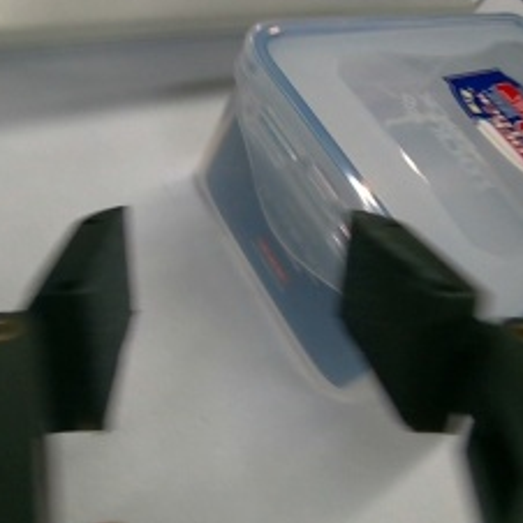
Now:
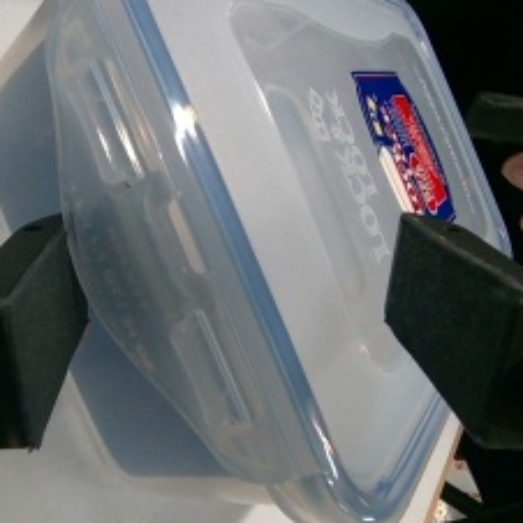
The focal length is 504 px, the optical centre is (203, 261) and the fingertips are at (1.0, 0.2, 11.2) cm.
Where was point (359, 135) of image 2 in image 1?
[454, 115]
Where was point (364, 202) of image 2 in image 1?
[462, 155]
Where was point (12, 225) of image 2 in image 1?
[230, 225]
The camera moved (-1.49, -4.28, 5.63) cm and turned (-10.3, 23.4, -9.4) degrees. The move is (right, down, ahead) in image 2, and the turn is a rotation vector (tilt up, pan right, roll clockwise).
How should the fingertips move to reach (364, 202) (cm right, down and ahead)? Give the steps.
In image 1: (462, 155)
Lens distortion: small
Without the rotation = (462, 155) rotated by (10.3, -23.4, 9.4) degrees = (262, 99)
Shift in y = 99 - 202 = -103 px
Pixels from centre = 99 - 261 = -162 px
Depth = (focal length * move down - pixels from centre * move ahead) / shift = (504 * (-4.28) - (-162) * 5.63) / (-103) = (-2157.12 - (-912.06)) / (-103) = -1245.06 / (-103) = 12.1 cm
Right of the camera = (x - centre x) * depth / focal length = (364 - 203) * 12.1 / 504 = 3.9 cm
Down from the camera = (y - centre y) * depth / focal length = (202 - 261) * 12.1 / 504 = -1.4 cm
Offset = (right, down, depth) - fingertips = (3.9, -1.4, 12.1) - (1.0, 0.2, 11.2) = (2.9, -1.6, 0.9) cm
If I closed now, would that point be between the fingertips? maybe
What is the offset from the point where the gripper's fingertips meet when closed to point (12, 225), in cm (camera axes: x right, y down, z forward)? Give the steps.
In image 1: (230, 225)
Lens distortion: small
Without the rotation = (230, 225) rotated by (10.3, -23.4, 9.4) degrees = (29, 113)
Shift in y = 113 - 225 = -112 px
Pixels from centre = 113 - 261 = -148 px
Depth = (focal length * move down - pixels from centre * move ahead) / shift = (504 * (-4.28) - (-148) * 5.63) / (-112) = (-2157.12 - (-833.24)) / (-112) = -1323.88 / (-112) = 11.8 cm
Right of the camera = (x - centre x) * depth / focal length = (12 - 203) * 11.8 / 504 = -4.5 cm
Down from the camera = (y - centre y) * depth / focal length = (225 - 261) * 11.8 / 504 = -0.8 cm
Offset = (right, down, depth) - fingertips = (-4.5, -0.8, 11.8) - (1.0, 0.2, 11.2) = (-5.5, -1.0, 0.6) cm
If I closed now, would that point be between the fingertips? no
